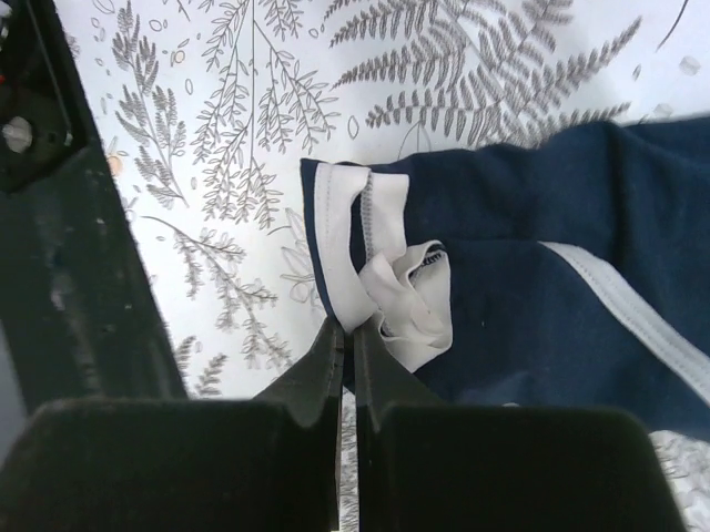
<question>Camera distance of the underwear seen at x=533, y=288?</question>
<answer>About 5.6in.</answer>
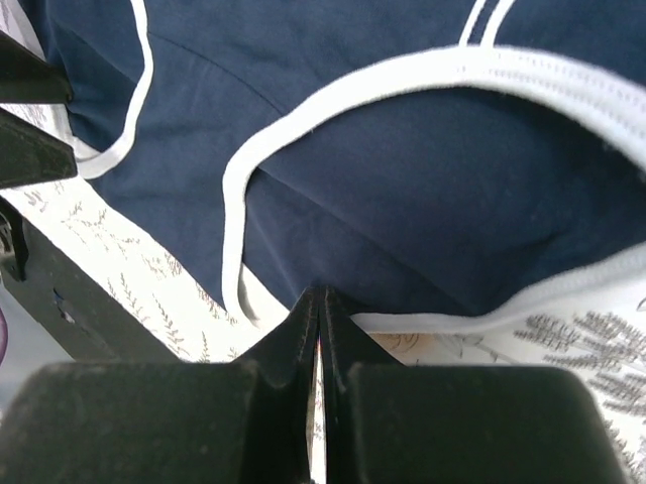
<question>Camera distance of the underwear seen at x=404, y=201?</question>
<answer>About 4.7in.</answer>
